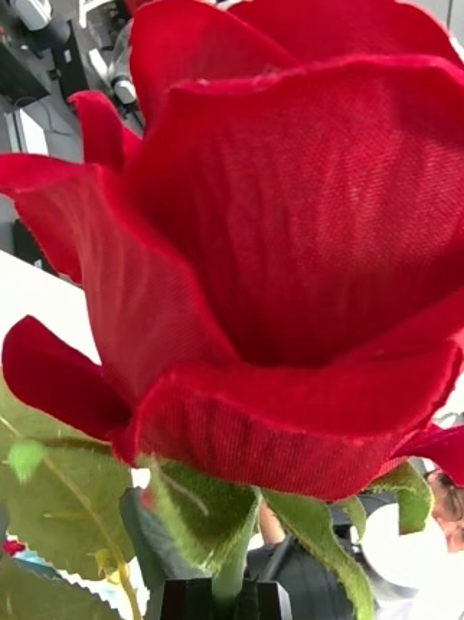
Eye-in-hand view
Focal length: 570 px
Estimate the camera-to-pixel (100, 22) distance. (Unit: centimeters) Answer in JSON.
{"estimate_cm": 512}
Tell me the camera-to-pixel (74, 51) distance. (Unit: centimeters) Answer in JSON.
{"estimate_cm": 342}
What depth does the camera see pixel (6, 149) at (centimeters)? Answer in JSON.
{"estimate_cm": 245}
